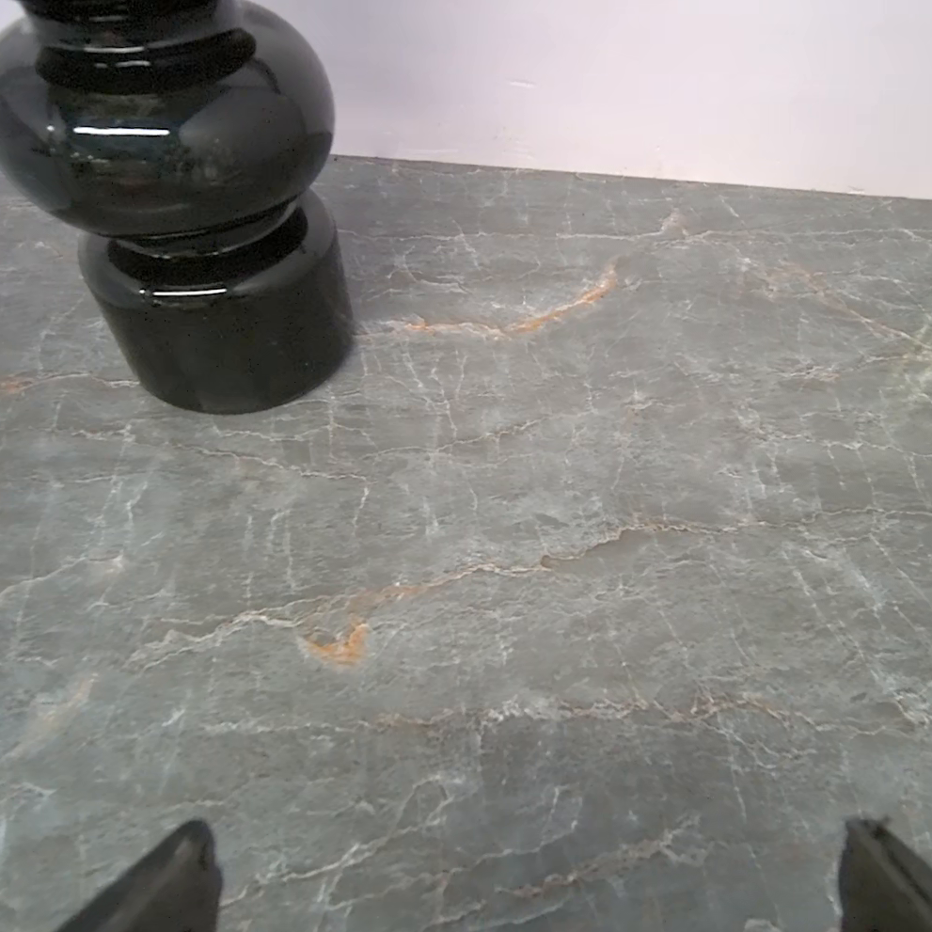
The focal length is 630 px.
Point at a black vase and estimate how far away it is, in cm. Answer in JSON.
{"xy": [151, 97], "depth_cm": 17.3}
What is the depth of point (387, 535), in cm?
21.3
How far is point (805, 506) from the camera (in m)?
0.229
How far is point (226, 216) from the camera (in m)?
0.189
